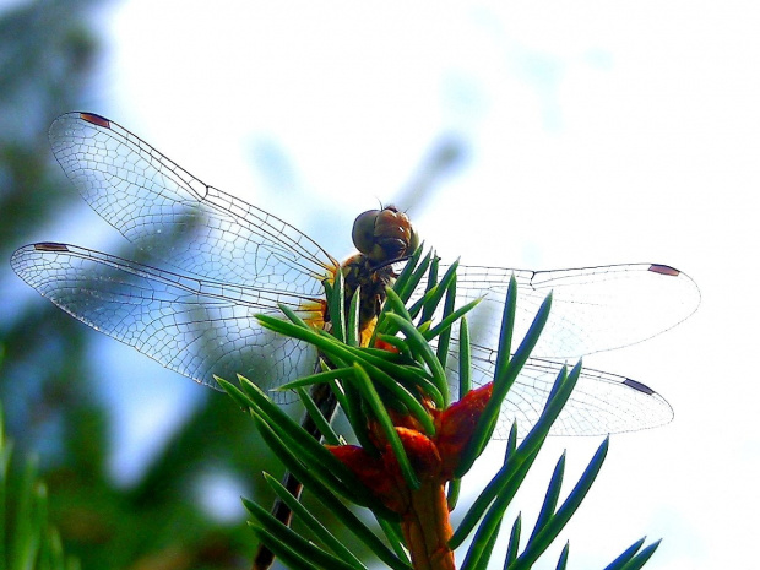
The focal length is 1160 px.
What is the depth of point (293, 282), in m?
0.099
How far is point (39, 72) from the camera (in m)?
0.126
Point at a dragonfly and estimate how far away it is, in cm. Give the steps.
Position in the image: (291, 270)
Endpoints: (16, 250), (668, 407)
Span in the image = sqrt((668 - 16)^2 + (407 - 250)^2) = 671 px
True span: about 5.5 cm
Depth = focal length * true span / span in the image = 1160 * 5.5 / 671 = 9.5 cm
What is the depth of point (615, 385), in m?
0.080
